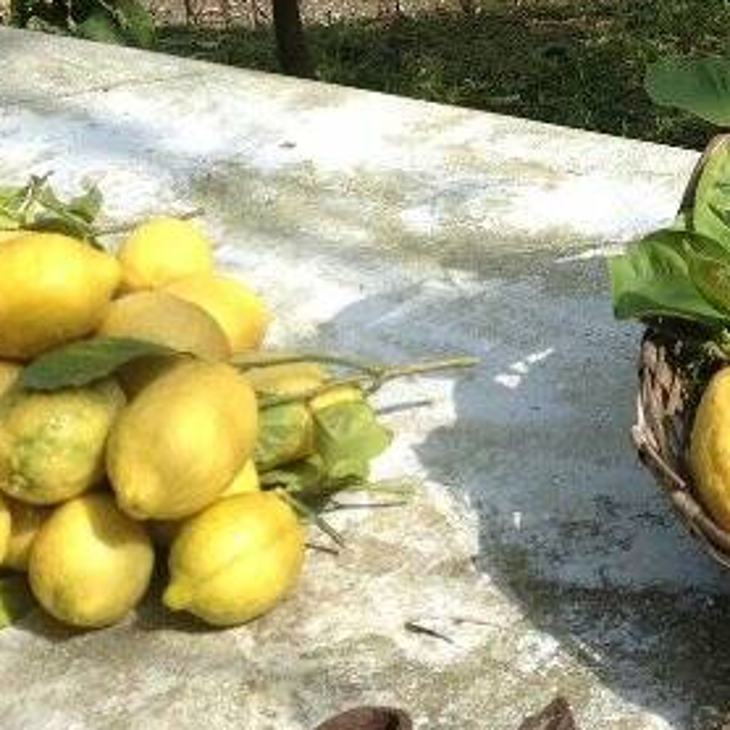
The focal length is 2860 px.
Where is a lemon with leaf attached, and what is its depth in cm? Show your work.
Location: (235, 558)
Opposite edges: (166, 607), (295, 513)
Size in pixels = √((295 - 166)² + (607 - 513)²) = 160 px
Real size ≈ 8.2 cm
Distance = focal length · real size / size in pixels = 2860 · 8.2 / 160 = 146.6 cm
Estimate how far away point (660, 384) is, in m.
1.432
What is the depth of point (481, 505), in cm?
161.2
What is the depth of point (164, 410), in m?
1.434
